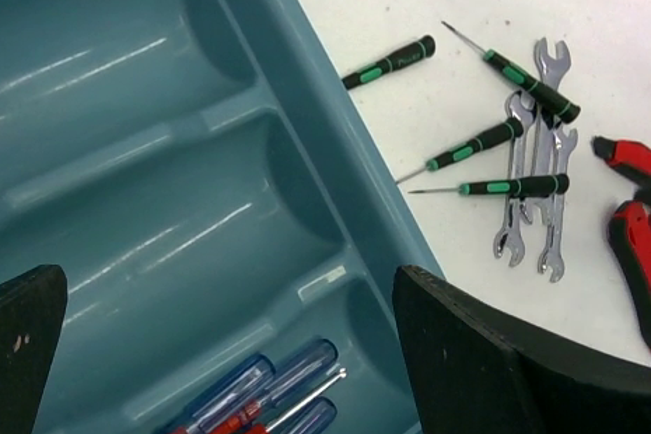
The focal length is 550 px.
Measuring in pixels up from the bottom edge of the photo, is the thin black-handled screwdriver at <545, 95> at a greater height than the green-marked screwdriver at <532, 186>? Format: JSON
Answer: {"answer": "yes"}
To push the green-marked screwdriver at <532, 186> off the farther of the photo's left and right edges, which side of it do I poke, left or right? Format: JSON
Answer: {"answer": "right"}
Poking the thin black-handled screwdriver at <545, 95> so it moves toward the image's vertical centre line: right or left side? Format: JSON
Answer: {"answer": "right"}
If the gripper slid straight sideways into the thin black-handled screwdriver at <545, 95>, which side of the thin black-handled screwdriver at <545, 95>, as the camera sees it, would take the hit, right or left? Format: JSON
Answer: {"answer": "left"}
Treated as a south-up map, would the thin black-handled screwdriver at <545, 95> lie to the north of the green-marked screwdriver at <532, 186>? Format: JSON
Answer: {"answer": "no"}
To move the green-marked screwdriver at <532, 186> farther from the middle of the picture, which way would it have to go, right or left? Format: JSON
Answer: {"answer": "right"}
